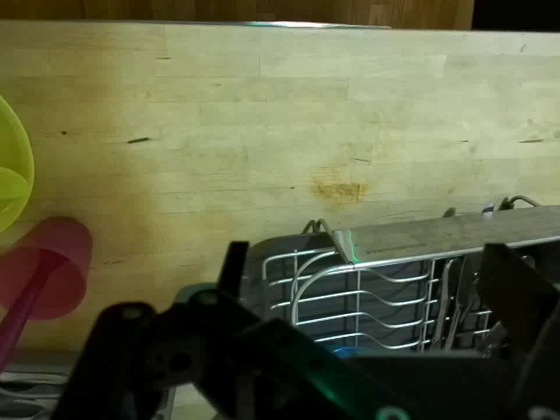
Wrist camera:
The spot at (346,261) is at a depth of 0.391 m.
The distance from the camera to the spot at (69,116) comes out to 0.403 m.
Relative to the camera, the spot at (366,373) sits at a depth of 0.083 m.
The spot at (528,290) appears at a camera distance of 0.128 m.
Checking the spot at (434,365) against the spot at (282,283), the one with less depth is the spot at (434,365).
Relative to the camera, the spot at (269,56) sits at a depth of 0.414 m.
